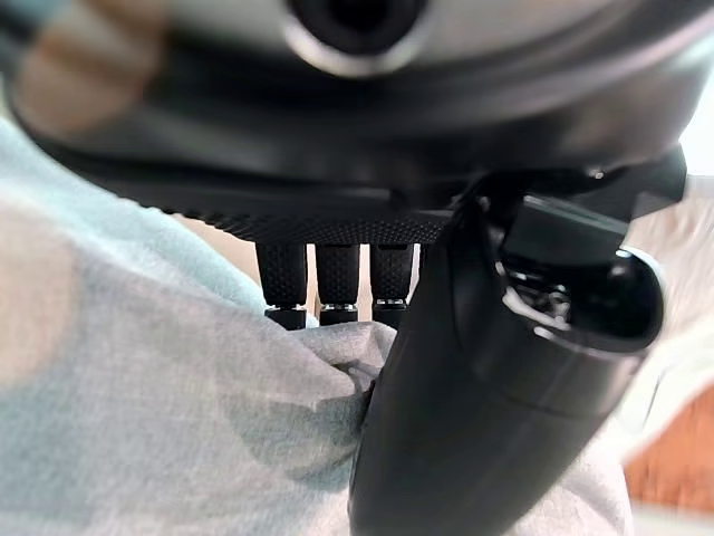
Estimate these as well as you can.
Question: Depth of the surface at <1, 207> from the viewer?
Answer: 8.7 centimetres

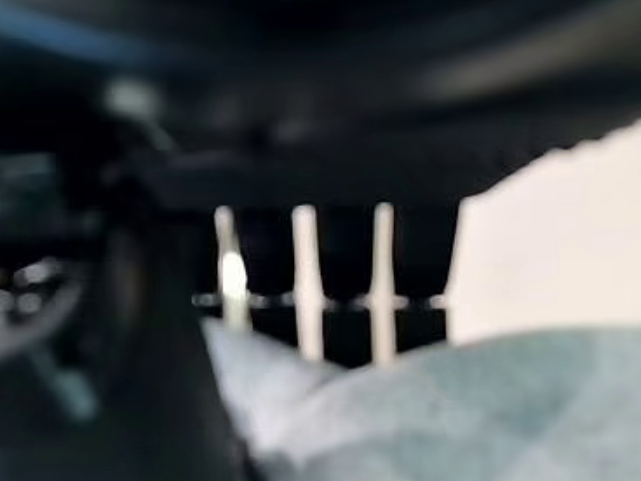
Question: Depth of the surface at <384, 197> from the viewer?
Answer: 8.3 centimetres

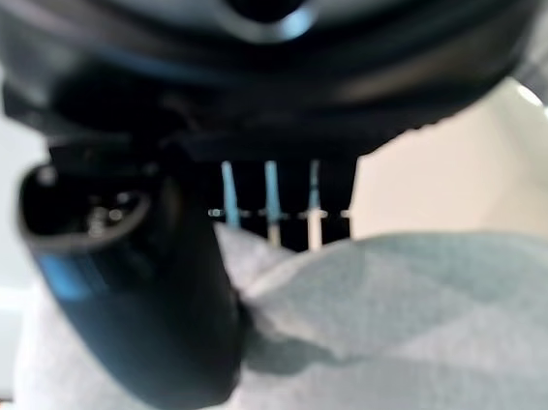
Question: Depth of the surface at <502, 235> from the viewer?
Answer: 10.1 centimetres

